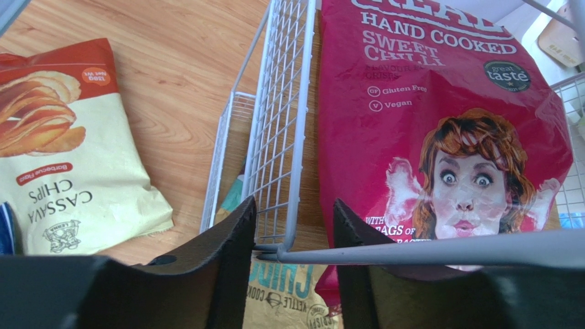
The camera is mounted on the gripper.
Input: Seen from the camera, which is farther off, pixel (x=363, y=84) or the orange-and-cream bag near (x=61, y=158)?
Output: the orange-and-cream bag near (x=61, y=158)
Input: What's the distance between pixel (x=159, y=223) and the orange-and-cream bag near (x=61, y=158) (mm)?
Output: ~111 mm
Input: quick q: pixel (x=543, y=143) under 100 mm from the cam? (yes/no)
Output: no
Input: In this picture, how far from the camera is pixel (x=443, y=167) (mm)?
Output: ~182 mm
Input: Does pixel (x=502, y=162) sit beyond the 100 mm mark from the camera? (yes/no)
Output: yes
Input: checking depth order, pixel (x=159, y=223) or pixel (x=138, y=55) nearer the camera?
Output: pixel (x=159, y=223)
